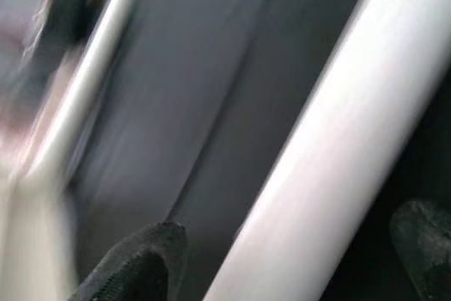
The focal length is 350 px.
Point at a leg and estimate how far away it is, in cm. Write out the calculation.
Position in the image: (334, 179)
Edges: (277, 161), (366, 211)
Apparent size = sqrt((366 - 277)**2 + (211 - 161)**2) = 102 px
Actual size ~ 3.1 cm
Depth = focal length * actual size / apparent size = 350 * 3.1 / 102 = 10.6 cm
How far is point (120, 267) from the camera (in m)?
0.070
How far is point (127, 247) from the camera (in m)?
0.077
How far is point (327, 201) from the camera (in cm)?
10.0
